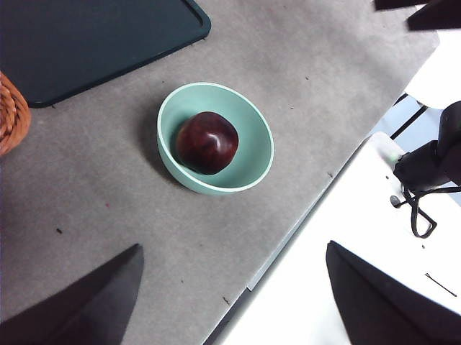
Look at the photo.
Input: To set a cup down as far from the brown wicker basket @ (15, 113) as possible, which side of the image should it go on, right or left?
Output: Right
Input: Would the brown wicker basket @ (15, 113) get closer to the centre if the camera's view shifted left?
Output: Yes
